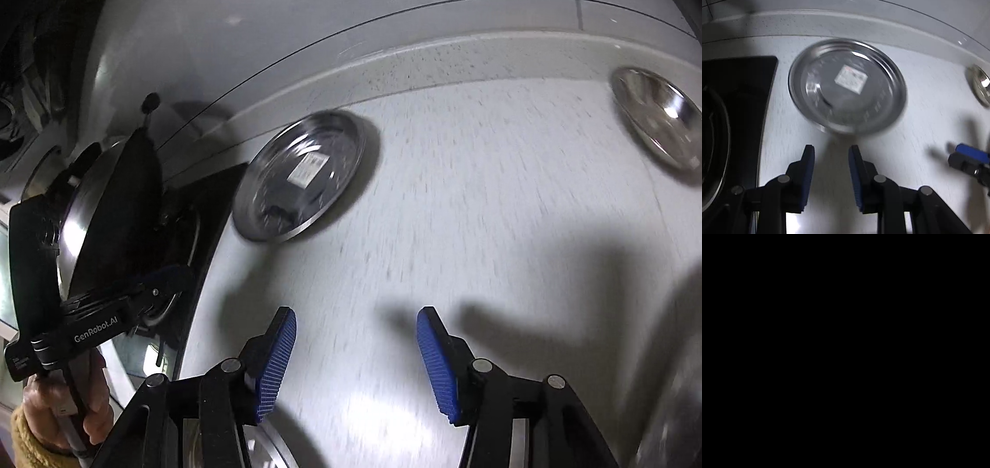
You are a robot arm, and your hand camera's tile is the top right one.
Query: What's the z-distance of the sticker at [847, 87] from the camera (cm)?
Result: 22.6 centimetres
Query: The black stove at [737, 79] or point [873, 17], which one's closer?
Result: the black stove at [737, 79]
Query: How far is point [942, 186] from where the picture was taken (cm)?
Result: 19.2 centimetres
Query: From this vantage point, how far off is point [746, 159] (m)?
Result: 0.158 metres
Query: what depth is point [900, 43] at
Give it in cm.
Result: 27.2 centimetres
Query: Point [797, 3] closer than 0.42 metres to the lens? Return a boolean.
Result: true
